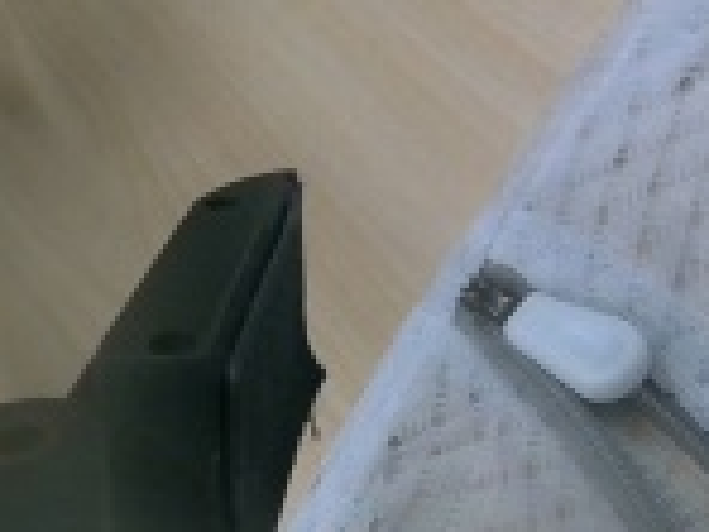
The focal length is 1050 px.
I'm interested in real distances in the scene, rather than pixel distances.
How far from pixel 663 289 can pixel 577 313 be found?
11mm

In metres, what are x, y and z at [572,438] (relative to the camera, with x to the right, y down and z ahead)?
(0.028, 0.022, 0.134)

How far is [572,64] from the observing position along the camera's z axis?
0.150m

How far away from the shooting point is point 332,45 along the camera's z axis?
0.181 meters

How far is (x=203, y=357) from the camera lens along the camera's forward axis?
71mm

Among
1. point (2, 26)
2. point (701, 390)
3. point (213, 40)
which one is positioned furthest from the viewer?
point (2, 26)

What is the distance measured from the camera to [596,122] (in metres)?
0.139

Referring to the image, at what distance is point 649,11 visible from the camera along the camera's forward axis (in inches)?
5.38

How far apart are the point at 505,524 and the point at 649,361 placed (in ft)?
0.098

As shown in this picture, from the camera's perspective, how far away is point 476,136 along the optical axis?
0.158 m

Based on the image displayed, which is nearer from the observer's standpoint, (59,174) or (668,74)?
(668,74)

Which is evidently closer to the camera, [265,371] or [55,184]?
[265,371]

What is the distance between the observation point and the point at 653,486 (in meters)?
0.126

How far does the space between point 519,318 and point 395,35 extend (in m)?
0.060

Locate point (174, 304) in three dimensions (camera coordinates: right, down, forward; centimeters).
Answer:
(-1.3, 0.3, 7.9)

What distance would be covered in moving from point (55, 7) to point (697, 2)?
0.158 m

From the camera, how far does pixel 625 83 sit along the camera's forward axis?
13.8cm

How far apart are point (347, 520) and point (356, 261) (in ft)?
0.130

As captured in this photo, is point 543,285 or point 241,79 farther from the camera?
point 241,79

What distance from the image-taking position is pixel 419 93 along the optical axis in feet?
0.547

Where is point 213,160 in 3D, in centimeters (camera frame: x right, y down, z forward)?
(-2.6, -2.0, 19.3)

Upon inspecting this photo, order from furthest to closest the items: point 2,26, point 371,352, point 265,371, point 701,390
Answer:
1. point 2,26
2. point 371,352
3. point 701,390
4. point 265,371
